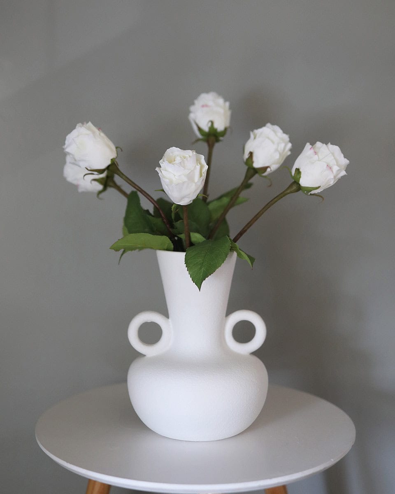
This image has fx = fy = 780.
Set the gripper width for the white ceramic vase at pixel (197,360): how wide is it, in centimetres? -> approximately 15.2 centimetres
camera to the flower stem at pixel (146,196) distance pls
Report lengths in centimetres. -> approximately 100.8 centimetres
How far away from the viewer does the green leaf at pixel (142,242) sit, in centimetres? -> approximately 96.4 centimetres
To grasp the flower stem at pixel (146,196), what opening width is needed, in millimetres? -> approximately 6 millimetres
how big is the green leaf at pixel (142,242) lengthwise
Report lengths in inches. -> approximately 2.9 inches
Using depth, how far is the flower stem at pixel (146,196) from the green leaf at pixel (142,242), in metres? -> approximately 0.073 metres
